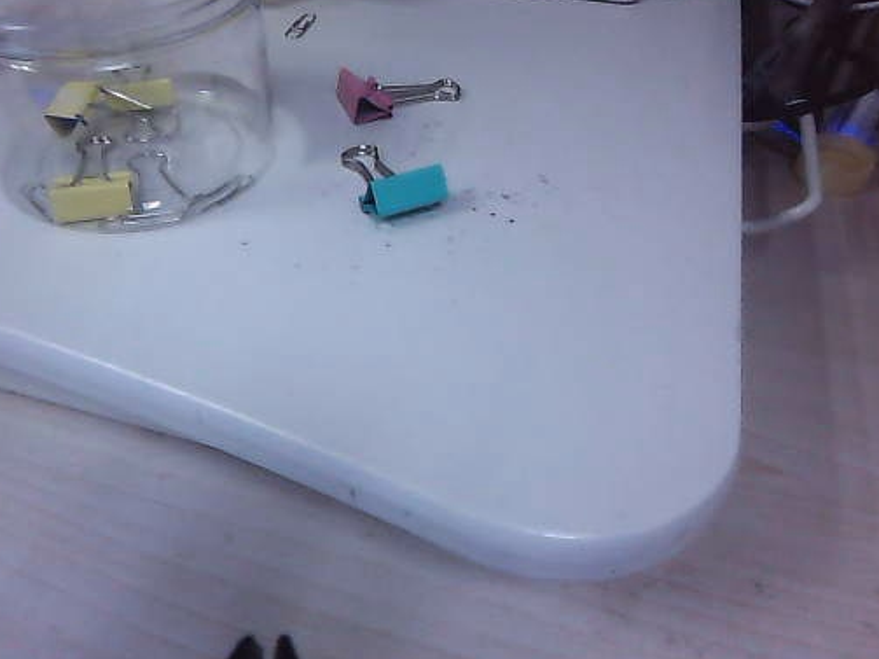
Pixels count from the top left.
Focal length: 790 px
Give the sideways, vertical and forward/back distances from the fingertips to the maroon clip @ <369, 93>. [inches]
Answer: 0.5 in to the right, 0.1 in up and 9.9 in forward.
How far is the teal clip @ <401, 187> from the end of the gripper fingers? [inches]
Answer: Around 7.2 in.
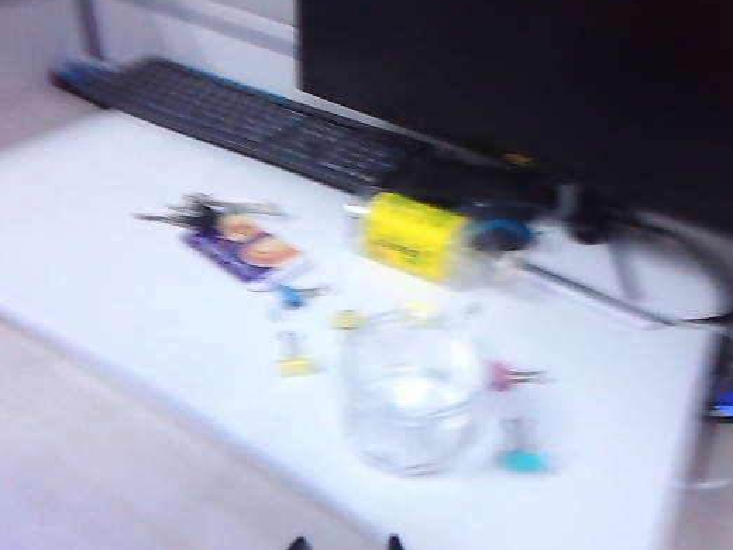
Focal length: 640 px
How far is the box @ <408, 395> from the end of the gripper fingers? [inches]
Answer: Around 15.4 in.
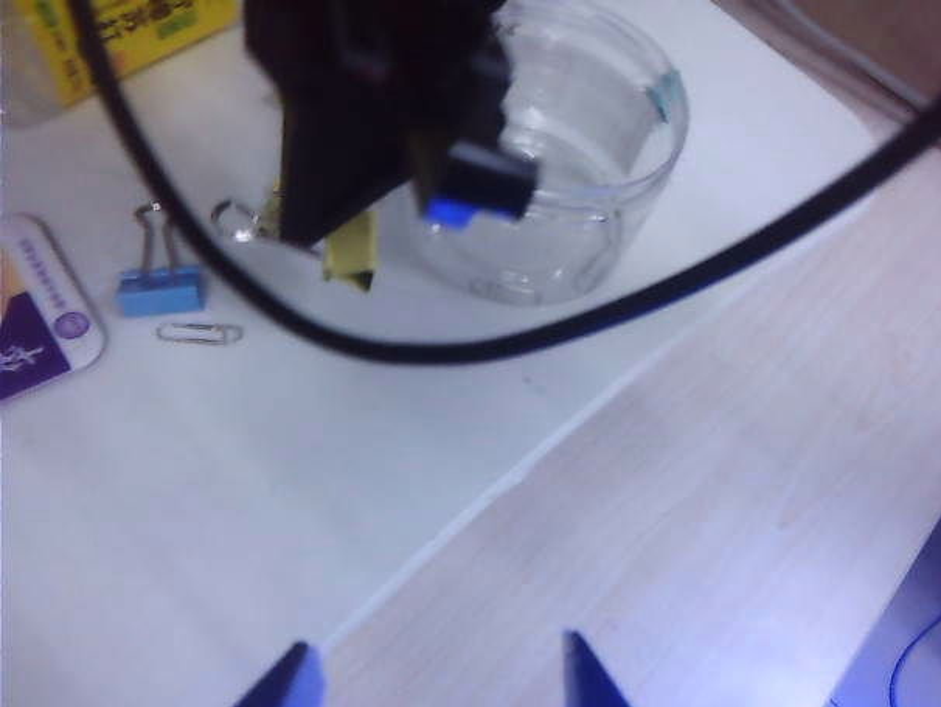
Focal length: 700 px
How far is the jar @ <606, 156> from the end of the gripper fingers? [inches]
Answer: Around 11.1 in.
